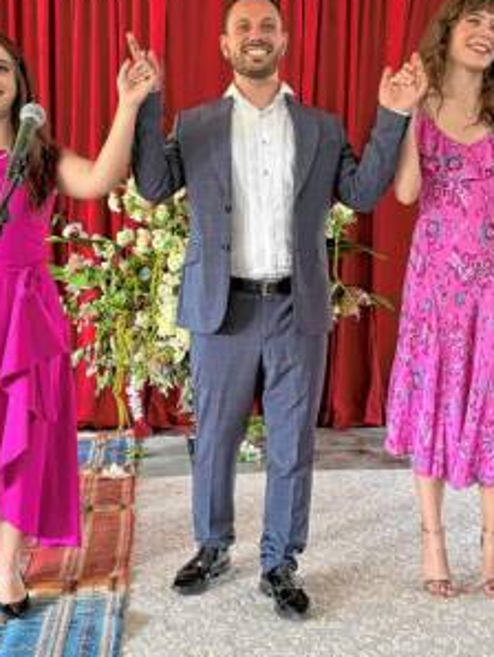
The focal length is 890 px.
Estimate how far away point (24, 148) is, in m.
1.518
